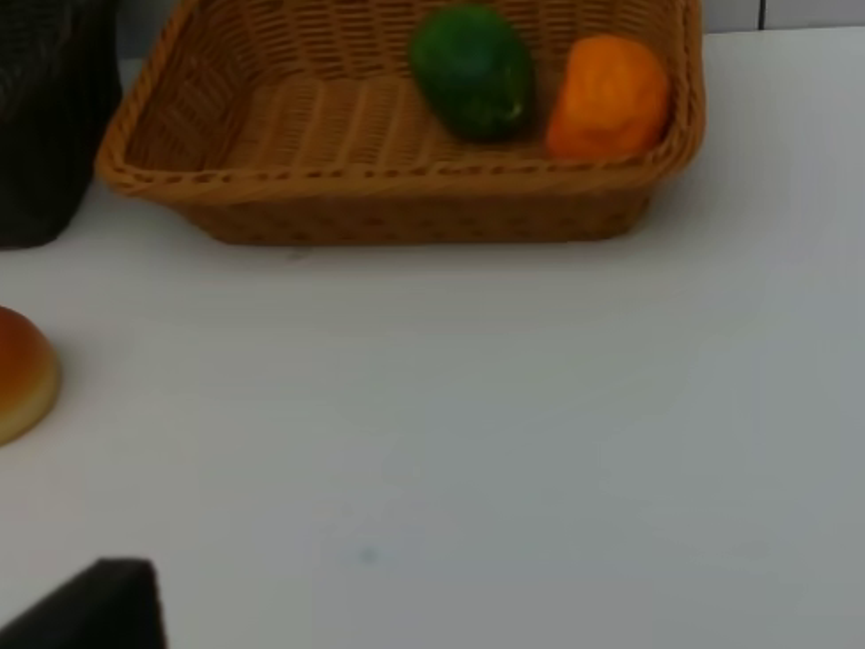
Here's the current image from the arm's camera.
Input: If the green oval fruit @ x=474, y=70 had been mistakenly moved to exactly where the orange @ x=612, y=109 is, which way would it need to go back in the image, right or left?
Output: left
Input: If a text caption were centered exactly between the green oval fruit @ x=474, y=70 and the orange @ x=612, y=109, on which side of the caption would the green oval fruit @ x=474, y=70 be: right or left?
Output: left
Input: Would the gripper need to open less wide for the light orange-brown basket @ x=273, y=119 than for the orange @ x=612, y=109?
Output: no
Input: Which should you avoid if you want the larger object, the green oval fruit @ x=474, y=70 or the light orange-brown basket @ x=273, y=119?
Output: the green oval fruit
